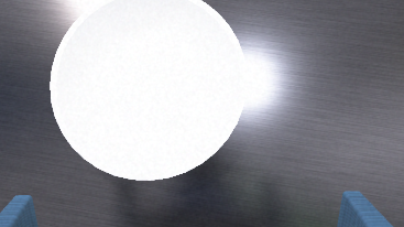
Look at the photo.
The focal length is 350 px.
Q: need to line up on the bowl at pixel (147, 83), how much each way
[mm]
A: About 19 mm left and 16 mm up.
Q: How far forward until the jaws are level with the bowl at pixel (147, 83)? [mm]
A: Looks like 79 mm.
